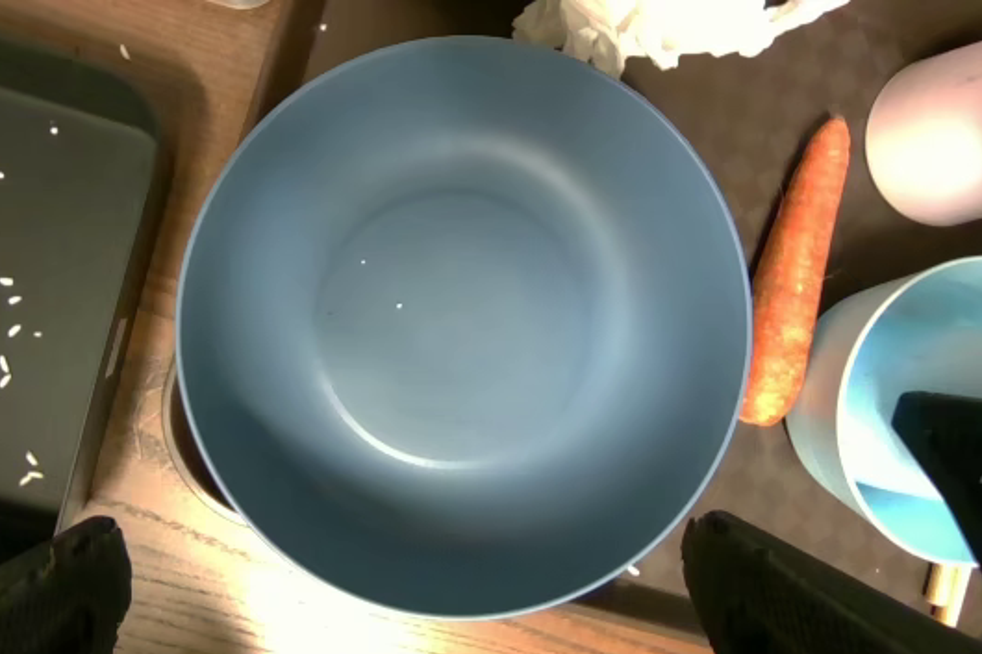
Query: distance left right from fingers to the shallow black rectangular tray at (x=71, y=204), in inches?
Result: 5.2 inches left
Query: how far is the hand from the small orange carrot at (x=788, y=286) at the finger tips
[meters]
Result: 0.224 meters
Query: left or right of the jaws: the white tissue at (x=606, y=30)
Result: Right
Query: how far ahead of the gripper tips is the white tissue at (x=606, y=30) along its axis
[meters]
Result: 0.194 meters
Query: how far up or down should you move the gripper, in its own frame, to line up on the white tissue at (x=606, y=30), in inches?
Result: 3.0 inches up
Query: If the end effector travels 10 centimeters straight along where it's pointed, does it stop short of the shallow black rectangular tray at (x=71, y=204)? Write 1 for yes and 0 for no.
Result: 1
